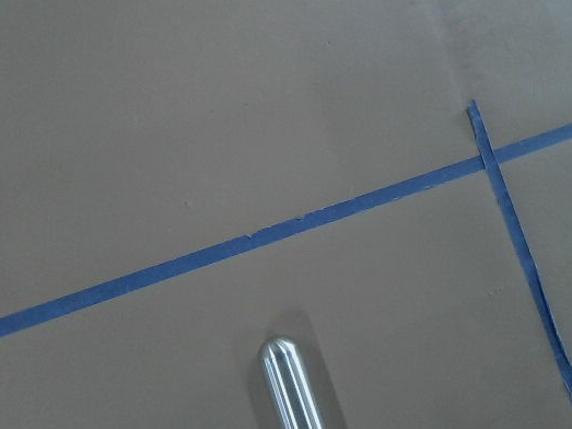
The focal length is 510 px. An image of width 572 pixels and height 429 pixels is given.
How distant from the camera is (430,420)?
1.021 ft

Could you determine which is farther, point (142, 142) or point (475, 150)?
point (475, 150)

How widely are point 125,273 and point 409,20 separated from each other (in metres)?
0.242

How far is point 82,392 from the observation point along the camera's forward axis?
28.7 centimetres

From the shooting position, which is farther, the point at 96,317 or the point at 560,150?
the point at 560,150

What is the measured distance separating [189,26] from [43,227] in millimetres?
146

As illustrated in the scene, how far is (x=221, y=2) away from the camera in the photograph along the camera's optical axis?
318 millimetres

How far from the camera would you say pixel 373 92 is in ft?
1.071

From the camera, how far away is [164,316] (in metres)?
0.296

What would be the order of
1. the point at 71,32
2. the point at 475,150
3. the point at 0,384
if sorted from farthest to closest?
the point at 475,150, the point at 71,32, the point at 0,384

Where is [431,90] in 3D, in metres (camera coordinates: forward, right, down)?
(0.332, 0.096, -0.082)

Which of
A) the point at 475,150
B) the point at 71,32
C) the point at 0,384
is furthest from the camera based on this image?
the point at 475,150

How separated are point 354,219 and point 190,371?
0.434 ft

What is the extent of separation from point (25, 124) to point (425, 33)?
255 millimetres

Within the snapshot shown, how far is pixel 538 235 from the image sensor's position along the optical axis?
333mm

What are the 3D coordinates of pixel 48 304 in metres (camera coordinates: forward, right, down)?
(0.289, -0.131, 0.050)

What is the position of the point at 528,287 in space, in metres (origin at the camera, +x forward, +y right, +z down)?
(0.329, 0.160, 0.048)

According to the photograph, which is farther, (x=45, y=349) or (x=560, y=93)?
(x=560, y=93)

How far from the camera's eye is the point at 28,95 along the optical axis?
29.8 centimetres

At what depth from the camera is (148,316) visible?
295 millimetres

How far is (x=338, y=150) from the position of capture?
1.049 feet

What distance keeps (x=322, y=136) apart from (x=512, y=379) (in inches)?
7.79

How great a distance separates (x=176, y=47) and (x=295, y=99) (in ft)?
0.257
